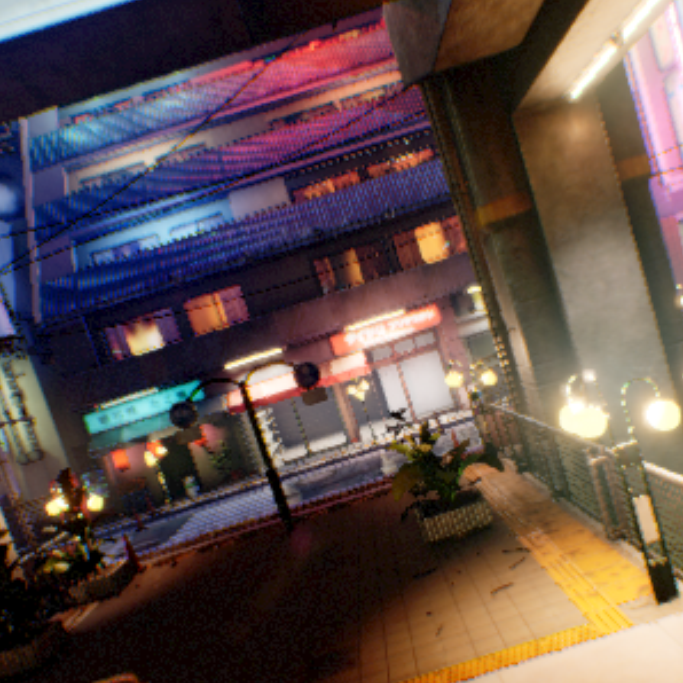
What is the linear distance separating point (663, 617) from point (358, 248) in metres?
22.3

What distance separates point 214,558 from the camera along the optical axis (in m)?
14.5

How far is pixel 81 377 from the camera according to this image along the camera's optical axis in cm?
2602

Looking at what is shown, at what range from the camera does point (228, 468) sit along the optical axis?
27623mm

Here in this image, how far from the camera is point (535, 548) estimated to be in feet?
29.6

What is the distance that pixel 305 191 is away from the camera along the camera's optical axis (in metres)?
29.7

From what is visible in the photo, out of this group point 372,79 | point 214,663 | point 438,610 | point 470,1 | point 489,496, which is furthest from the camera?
point 372,79

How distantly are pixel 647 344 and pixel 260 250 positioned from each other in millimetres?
15695

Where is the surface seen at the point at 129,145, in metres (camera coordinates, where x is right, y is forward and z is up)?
(-8.15, 30.32, 7.38)

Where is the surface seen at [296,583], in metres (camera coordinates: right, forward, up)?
(-0.67, 10.92, -3.75)

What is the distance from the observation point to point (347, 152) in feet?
91.9

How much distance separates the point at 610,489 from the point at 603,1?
19.2ft

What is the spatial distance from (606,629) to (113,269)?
2364 centimetres

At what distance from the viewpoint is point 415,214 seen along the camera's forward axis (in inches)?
1059

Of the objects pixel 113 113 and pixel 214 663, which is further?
pixel 113 113

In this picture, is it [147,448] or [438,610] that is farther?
[147,448]

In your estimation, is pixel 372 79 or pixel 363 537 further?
pixel 372 79

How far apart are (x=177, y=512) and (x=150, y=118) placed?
1580 cm

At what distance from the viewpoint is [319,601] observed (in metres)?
9.70

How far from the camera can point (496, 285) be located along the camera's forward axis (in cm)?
1470

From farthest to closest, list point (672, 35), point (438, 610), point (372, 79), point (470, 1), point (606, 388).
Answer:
point (372, 79) > point (672, 35) > point (606, 388) > point (470, 1) > point (438, 610)

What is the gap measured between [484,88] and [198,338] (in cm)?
1507

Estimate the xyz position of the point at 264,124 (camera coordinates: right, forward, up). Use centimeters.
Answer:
(-300, 3139, 854)
